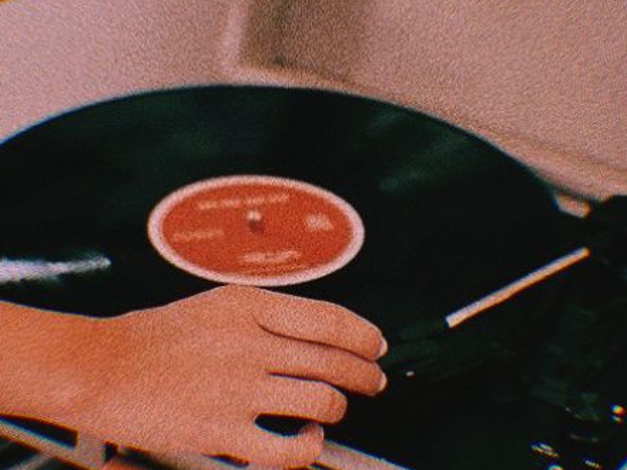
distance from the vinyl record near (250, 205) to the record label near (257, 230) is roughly 0.021 m
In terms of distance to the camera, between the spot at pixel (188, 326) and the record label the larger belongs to the record label.
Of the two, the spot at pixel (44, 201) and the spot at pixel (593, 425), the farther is the spot at pixel (44, 201).
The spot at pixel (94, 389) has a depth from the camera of 0.617 m.
